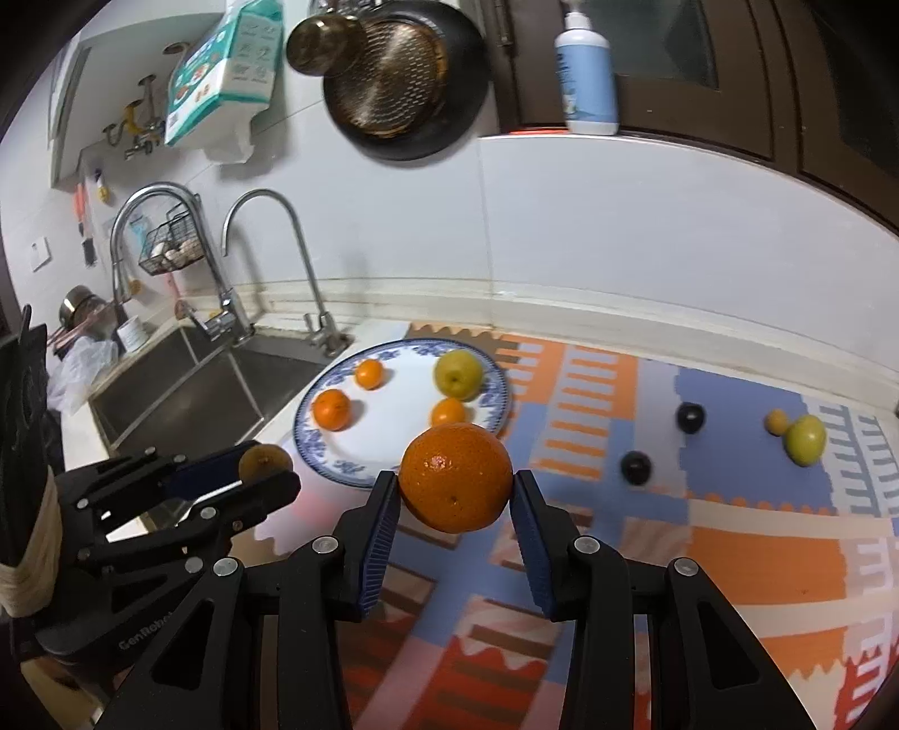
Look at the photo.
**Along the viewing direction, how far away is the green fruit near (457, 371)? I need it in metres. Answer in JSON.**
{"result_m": 0.323}

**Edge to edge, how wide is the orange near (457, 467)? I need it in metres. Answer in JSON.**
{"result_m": 0.039}

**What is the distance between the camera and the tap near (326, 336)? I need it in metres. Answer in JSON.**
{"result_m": 0.468}

